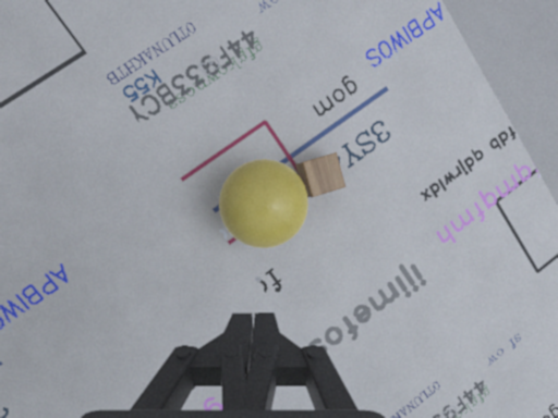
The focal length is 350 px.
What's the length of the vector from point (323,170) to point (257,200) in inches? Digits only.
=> 3
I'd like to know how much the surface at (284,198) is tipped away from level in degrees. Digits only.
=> 22
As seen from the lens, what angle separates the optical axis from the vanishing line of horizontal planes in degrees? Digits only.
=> 80
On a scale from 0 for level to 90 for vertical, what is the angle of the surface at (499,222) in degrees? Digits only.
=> 0
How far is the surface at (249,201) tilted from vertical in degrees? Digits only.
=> 66
